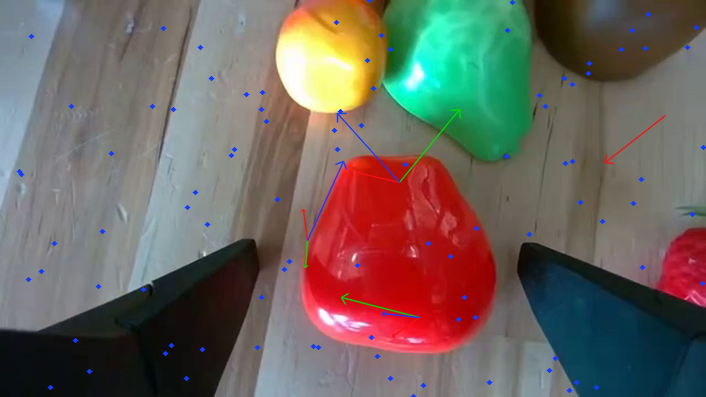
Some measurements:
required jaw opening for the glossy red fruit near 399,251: 0.05 m
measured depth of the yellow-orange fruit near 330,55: 0.09 m
